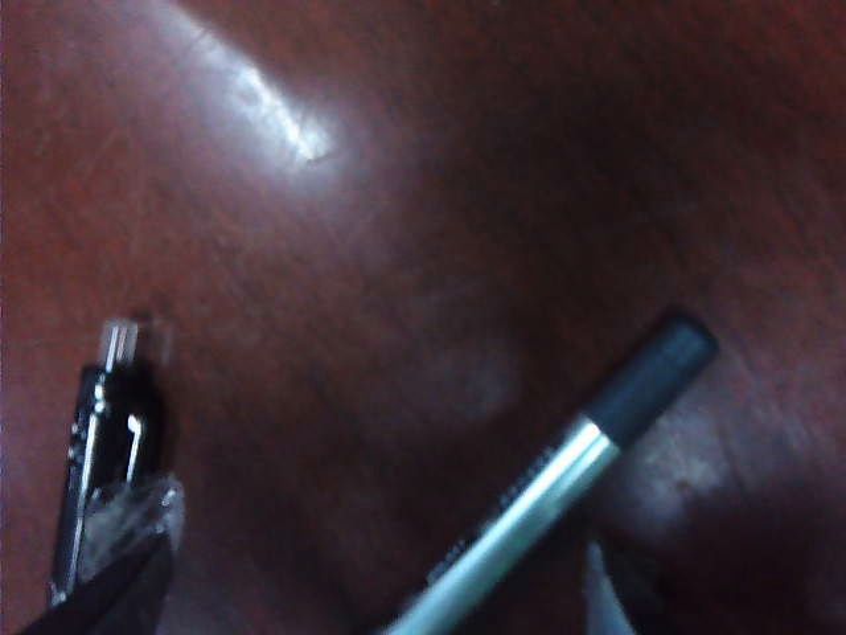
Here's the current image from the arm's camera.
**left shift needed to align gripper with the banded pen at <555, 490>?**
No

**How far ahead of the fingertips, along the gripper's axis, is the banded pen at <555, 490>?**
~0.6 centimeters

